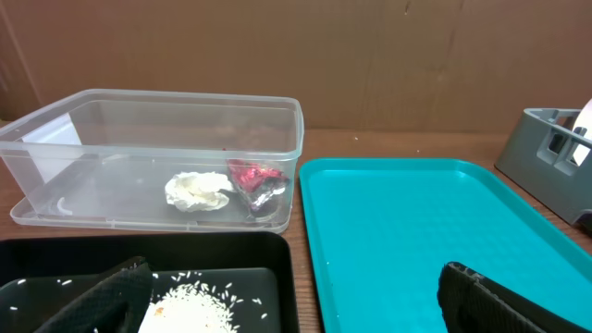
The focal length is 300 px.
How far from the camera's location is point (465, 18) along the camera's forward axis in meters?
0.529

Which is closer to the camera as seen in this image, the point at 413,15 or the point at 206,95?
the point at 206,95

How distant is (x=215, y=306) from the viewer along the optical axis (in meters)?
0.259

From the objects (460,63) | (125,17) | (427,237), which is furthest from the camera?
(460,63)

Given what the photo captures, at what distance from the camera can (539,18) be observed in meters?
0.538

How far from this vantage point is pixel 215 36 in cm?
51.7

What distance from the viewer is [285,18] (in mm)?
510

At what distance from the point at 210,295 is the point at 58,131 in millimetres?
292

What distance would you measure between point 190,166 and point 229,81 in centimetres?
29.8

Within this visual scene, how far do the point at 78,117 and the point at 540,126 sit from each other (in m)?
0.669

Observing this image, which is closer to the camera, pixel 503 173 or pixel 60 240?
pixel 60 240

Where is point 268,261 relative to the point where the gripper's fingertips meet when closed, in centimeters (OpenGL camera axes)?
(-2.7, -5.9, -20.1)

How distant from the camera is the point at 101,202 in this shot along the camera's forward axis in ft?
1.084

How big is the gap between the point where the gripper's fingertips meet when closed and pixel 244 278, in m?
0.210

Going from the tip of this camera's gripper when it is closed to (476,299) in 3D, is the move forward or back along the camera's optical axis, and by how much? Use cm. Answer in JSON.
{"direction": "back", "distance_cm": 1.9}

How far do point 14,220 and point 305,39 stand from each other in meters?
0.482

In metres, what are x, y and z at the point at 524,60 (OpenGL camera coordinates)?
(0.441, 0.207, -0.575)

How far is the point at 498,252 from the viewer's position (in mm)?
337

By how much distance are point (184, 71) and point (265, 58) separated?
15.0 centimetres

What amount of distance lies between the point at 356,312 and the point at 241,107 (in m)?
0.309

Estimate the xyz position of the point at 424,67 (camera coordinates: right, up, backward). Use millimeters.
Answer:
(242, 189, -569)

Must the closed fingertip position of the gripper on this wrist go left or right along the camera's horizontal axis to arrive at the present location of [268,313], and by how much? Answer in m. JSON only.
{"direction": "left", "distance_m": 0.023}

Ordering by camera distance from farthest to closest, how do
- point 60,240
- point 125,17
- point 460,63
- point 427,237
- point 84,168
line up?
point 460,63
point 125,17
point 427,237
point 84,168
point 60,240

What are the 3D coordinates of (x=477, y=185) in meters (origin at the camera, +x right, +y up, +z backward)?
(0.278, -0.028, -0.460)

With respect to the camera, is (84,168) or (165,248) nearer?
(165,248)

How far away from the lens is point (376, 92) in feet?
1.926

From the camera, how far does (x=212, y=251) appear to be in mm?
286
